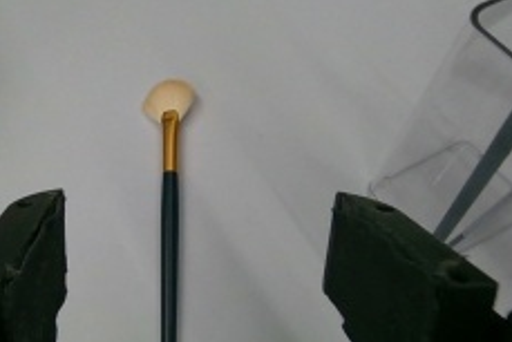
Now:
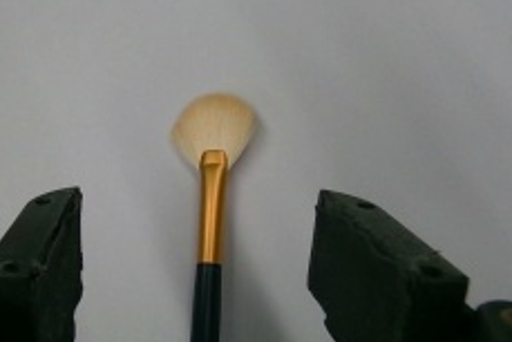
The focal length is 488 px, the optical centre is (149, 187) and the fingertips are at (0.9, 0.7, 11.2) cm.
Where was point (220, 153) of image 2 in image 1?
[173, 111]
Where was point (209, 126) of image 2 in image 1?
[166, 97]
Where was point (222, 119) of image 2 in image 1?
[174, 92]
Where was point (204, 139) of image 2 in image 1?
[163, 104]
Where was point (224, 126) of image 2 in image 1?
[175, 96]
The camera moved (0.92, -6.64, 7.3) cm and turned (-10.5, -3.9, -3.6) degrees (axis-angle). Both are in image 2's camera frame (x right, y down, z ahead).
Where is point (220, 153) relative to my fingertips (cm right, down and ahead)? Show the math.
Match in image 1: (173, 111)
Lens distortion: small
Without the rotation = (173, 111) rotated by (10.5, 3.9, 3.6) degrees = (216, 18)
Parallax in y = 18 - 153 = -135 px
Pixels from centre = 18 - 187 = -169 px
Depth = (focal length · move down - pixels from centre · move ahead) / parallax = (488 · (-6.64) - (-169) · 7.3) / (-135) = (-3240.32 - (-1233.7)) / (-135) = -2006.62 / (-135) = 14.9 cm
Right of the camera = (x - centre x) · depth / focal length = (220 - 149) · 14.9 / 488 = 2.2 cm
Down from the camera = (y - centre y) · depth / focal length = (153 - 187) · 14.9 / 488 = -1.0 cm
From the fingertips = (right, down, depth) - fingertips = (2.2, -1.0, 14.9) - (0.9, 0.7, 11.2) = (1.3, -1.7, 3.7) cm
Is that point where the fingertips would close? no
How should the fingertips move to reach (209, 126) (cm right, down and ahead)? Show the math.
Match in image 1: (166, 97)
Lens distortion: small
Without the rotation = (166, 97) rotated by (10.5, 3.9, 3.6) degrees = (210, 2)
Parallax in y = 2 - 126 = -124 px
Pixels from centre = 2 - 187 = -185 px
Depth = (focal length · move down - pixels from centre · move ahead) / parallax = (488 · (-6.64) - (-185) · 7.3) / (-124) = (-3240.32 - (-1350.5)) / (-124) = -1889.82 / (-124) = 15.2 cm
Right of the camera = (x - centre x) · depth / focal length = (209 - 149) · 15.2 / 488 = 1.9 cm
Down from the camera = (y - centre y) · depth / focal length = (126 - 187) · 15.2 / 488 = -1.9 cm
From the fingertips = (right, down, depth) - fingertips = (1.9, -1.9, 15.2) - (0.9, 0.7, 11.2) = (1.0, -2.6, 4.0) cm
Is that point where the fingertips would close? no
